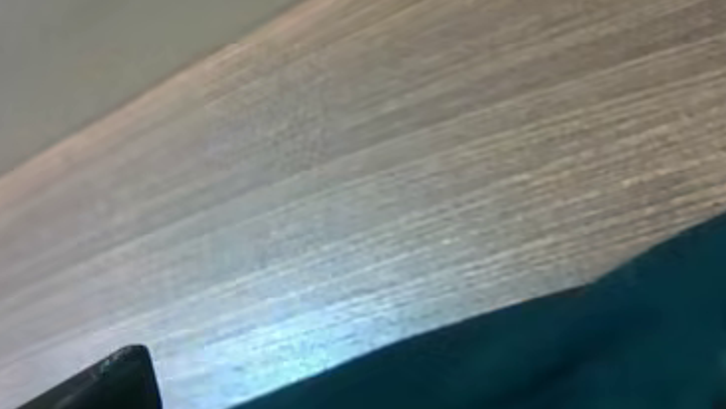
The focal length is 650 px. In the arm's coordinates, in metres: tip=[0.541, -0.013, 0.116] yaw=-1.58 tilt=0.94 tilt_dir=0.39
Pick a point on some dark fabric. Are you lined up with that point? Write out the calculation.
Dark fabric: at (540, 404)
Spot straight below the gripper: (643, 405)
Offset right in the picture ≈ -0.033 m
Offset up in the picture ≈ 0.001 m
Picture right, in the arm's axes = (cos(yaw), sin(yaw)) = (cos(-1.58), sin(-1.58)) = (-0.009, -1.000)
Picture up, in the arm's axes = (-sin(yaw), cos(yaw)) = (1.000, -0.009)
Move = offset right × picture right + offset up × picture up = -0.033 × (-0.009, -1.000) + 0.001 × (1.000, -0.009) = (0.001, 0.033) m
Target = tip + move = (0.541, -0.013) + (0.001, 0.033) = (0.542, 0.020) m
Length of the move = √(0.001² + 0.033²) = 0.033 m
Lined up (within 0.02 m)? 0.033 ≥ 0.02, so no
